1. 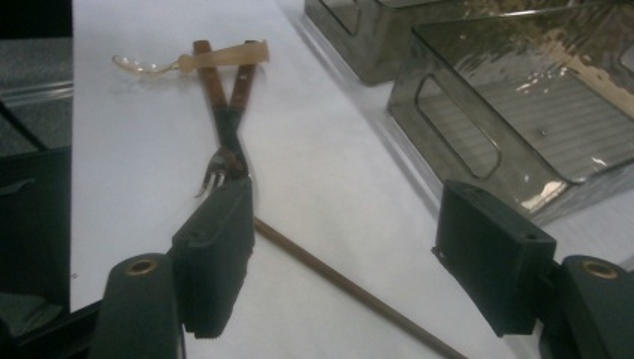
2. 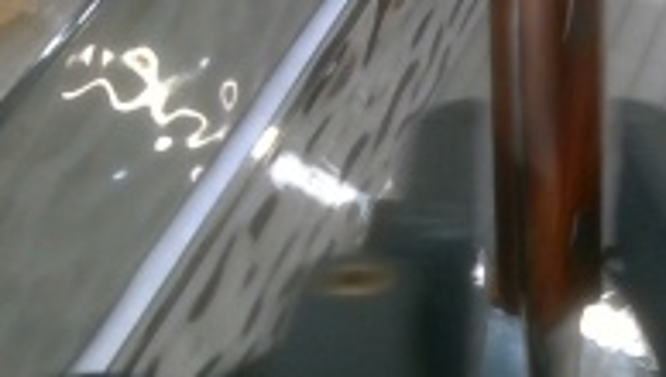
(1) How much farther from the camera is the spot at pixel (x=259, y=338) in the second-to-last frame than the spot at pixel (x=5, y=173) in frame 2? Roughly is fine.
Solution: 29 mm
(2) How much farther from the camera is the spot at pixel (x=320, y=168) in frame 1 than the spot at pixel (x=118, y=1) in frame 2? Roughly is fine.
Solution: 101 mm
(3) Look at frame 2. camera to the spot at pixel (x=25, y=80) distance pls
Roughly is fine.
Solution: ~140 mm
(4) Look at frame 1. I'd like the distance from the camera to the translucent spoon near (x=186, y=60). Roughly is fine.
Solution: ~283 mm
